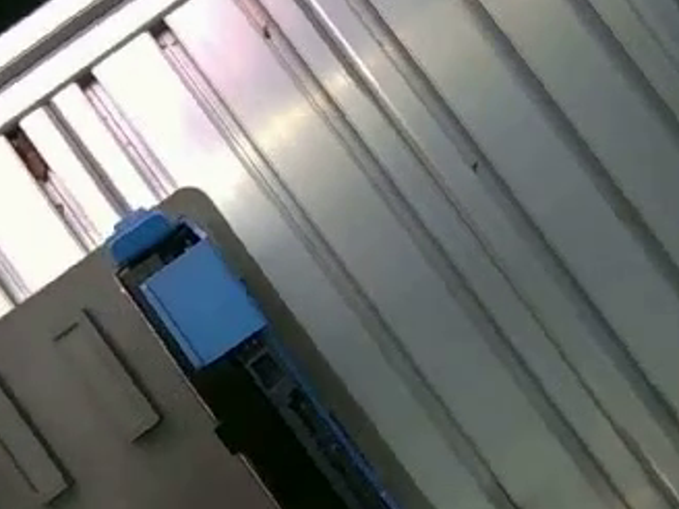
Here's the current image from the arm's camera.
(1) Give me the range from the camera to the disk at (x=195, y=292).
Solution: 7.9 in
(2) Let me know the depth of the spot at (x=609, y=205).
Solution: 15.3 in
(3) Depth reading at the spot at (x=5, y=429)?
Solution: 12.9 in
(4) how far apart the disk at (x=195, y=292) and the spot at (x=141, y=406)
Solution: 5.9 in
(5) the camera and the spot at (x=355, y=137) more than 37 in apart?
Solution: nope
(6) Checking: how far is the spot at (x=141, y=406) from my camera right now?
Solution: 13.1 in
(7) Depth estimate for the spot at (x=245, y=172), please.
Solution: 14.3 in
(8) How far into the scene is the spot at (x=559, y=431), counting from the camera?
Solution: 15.0 in
